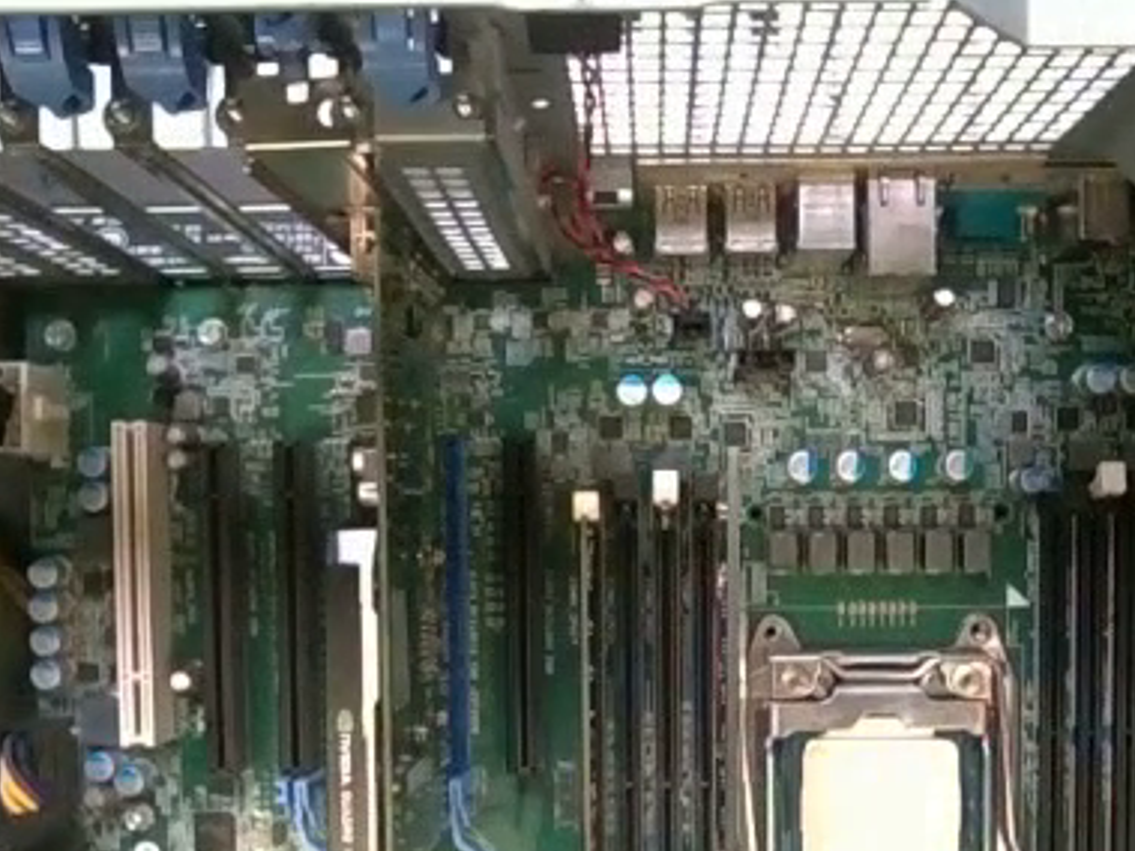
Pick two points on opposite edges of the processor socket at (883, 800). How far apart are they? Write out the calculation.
True size ≈ 7.2 cm
Opposite edges: (749, 803), (1012, 799)
Size in pixels = √((1012 - 749)² + (803 - 799)²) = 263 px
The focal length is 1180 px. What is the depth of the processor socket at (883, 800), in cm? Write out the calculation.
Distance from the camera = focal length × true size / size in pixels = 1180 × 7.2 / 263 = 32.3 cm
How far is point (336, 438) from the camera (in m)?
0.32
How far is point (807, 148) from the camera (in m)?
0.27
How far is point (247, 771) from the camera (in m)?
0.32
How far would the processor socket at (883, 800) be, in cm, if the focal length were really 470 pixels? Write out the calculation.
Distance from the camera = focal length × true size / size in pixels = 470 × 7.2 / 263 = 12.9 cm
